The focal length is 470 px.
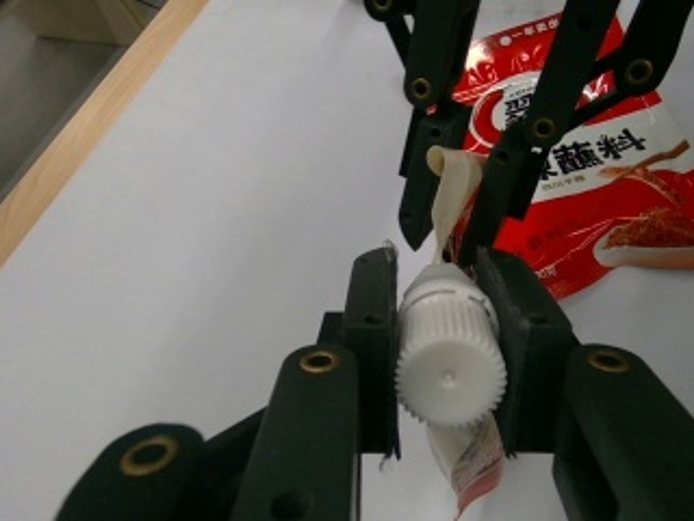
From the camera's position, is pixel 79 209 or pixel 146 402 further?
pixel 79 209

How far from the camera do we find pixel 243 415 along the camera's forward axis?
0.921 ft

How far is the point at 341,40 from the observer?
1.369 feet

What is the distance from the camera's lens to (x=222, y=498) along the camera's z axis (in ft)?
0.214

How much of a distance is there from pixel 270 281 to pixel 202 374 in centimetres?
7.1

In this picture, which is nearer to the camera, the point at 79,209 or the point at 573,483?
the point at 573,483

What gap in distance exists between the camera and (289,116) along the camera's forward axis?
38.9 centimetres

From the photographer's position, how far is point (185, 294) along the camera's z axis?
334mm

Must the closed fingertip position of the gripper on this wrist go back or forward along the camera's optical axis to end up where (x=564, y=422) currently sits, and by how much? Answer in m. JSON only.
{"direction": "back", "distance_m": 0.041}

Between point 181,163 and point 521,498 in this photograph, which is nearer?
point 521,498

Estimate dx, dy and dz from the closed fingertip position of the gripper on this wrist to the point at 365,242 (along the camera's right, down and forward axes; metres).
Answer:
(-0.007, -0.020, 0.201)

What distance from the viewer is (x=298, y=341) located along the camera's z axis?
0.293m

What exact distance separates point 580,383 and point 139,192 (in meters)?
0.392

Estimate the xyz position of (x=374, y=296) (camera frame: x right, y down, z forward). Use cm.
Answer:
(0.5, 0.7, 8.9)

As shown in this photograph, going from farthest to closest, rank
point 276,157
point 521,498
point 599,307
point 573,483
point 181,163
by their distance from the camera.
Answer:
point 181,163, point 276,157, point 599,307, point 521,498, point 573,483

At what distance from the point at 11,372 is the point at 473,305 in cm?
36.6

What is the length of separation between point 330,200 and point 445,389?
10.39 inches

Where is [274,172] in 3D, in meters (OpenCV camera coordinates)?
(-0.054, -0.067, 0.365)

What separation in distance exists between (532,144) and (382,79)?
28.6cm

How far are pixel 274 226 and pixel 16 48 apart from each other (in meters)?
2.017

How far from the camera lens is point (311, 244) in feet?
1.062

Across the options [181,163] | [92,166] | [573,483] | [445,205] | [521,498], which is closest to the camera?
[573,483]

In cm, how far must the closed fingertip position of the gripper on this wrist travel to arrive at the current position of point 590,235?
17.5

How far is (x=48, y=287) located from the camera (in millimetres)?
372

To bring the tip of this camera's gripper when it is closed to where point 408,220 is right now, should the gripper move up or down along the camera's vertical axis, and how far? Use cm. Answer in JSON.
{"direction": "up", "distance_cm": 2.0}

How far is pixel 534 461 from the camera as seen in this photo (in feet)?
0.740

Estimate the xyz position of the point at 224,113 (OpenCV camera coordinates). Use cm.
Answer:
(-10.4, -12.5, 41.3)
